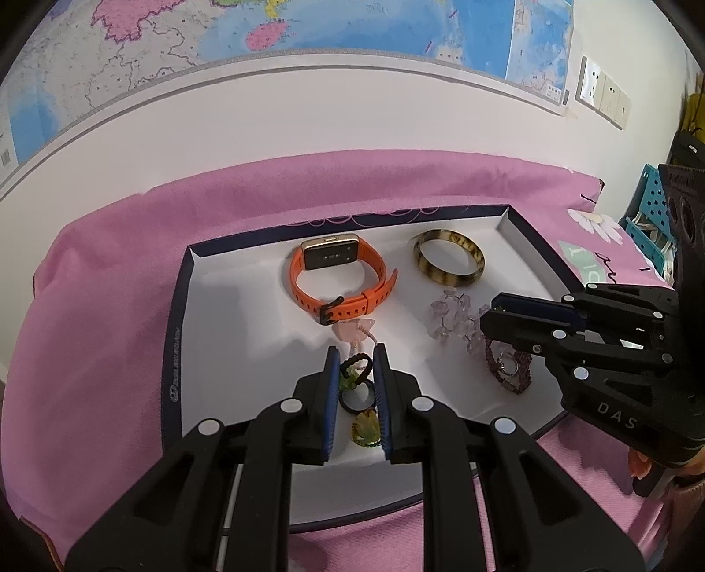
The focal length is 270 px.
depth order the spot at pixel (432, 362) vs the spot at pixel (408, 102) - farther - the spot at pixel (408, 102)
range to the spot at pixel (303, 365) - 152 mm
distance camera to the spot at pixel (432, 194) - 302 mm
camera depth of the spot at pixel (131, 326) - 157 mm
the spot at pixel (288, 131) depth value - 235 mm
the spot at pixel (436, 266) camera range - 212 mm
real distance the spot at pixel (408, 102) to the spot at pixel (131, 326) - 336 mm
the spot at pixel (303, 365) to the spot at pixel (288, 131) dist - 220 mm
